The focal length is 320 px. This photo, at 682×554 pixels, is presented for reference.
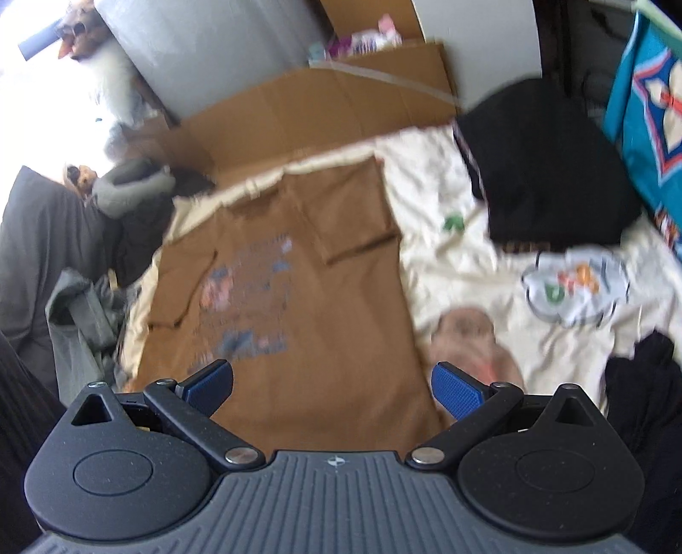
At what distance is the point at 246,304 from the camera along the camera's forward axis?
52.1 centimetres

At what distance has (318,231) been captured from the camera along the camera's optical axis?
0.555 m

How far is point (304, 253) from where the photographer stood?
0.539m

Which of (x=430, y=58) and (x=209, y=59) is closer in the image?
(x=430, y=58)

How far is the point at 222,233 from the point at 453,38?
647mm

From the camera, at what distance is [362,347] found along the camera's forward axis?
0.408 m

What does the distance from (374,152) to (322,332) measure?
411 millimetres

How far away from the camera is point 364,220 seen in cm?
52.8

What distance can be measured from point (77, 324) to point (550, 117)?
103.7cm

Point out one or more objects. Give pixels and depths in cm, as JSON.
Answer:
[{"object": "folded black garment", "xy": [541, 166], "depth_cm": 36.4}, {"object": "grey wrapped slab", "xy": [213, 47], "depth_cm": 55.3}]

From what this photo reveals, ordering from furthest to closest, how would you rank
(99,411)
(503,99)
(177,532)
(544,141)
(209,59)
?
(209,59), (503,99), (544,141), (99,411), (177,532)

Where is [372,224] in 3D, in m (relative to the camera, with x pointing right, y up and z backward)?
(0.050, 0.112, -0.517)

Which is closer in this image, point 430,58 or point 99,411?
point 99,411

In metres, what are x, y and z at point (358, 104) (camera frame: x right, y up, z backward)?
(0.035, 0.413, -0.613)

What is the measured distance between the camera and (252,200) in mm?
684

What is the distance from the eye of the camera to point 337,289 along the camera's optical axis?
47.2 cm

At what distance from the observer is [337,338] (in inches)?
16.84

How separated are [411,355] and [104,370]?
63.8cm
